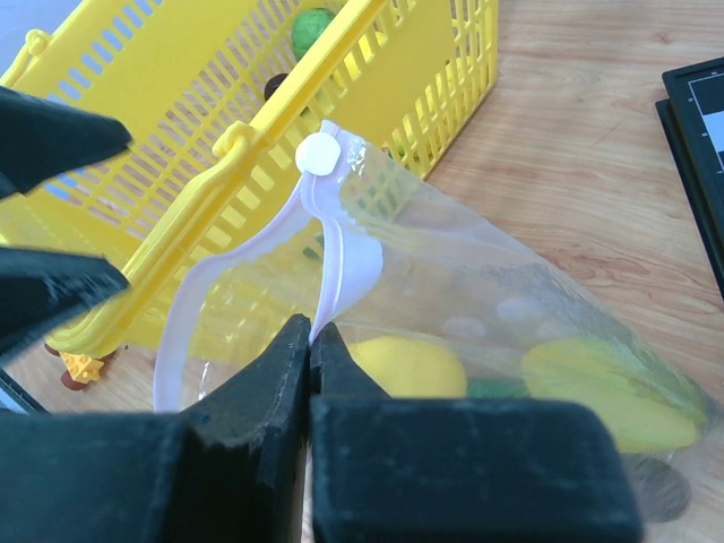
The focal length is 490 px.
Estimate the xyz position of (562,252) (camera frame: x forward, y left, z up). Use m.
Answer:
(0.425, -0.171, 0.016)

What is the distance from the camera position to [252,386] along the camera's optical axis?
90mm

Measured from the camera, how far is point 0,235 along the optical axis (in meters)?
0.32

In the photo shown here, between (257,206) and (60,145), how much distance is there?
0.405 ft

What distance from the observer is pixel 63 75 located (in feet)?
1.44

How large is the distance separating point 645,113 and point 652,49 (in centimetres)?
7.6

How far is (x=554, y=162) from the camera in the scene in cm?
46.1

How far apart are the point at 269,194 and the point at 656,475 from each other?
0.32 m

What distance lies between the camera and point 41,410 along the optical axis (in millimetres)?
563

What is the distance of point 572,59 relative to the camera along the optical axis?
500mm

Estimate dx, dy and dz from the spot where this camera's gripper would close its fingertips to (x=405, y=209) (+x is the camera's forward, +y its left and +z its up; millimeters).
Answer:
(59, -33, 43)

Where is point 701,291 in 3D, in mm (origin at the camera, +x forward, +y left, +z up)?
(377, -254, -15)

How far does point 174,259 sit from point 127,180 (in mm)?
314

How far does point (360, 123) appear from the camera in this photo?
1.162ft

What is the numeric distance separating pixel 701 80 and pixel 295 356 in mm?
446

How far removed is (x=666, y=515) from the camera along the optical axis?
32.9 cm

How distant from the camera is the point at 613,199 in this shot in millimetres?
428

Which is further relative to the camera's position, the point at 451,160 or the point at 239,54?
the point at 239,54

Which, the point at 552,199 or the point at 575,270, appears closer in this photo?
the point at 575,270

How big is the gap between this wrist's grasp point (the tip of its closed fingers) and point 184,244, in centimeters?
14.8

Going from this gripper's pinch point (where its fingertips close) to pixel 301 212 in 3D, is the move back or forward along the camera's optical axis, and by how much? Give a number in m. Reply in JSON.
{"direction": "forward", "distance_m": 0.035}

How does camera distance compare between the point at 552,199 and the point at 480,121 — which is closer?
the point at 552,199

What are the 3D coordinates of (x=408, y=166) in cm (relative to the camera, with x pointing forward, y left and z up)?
(44.9, -4.2, 9.6)

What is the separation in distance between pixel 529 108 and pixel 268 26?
1.045 ft

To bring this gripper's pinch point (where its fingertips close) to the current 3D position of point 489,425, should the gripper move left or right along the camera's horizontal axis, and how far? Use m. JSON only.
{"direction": "right", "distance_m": 0.024}

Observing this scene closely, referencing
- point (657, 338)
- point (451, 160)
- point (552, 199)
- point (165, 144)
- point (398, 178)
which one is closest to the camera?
point (398, 178)

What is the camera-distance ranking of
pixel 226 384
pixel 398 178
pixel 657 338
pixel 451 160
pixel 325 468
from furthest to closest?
pixel 451 160
pixel 657 338
pixel 398 178
pixel 226 384
pixel 325 468
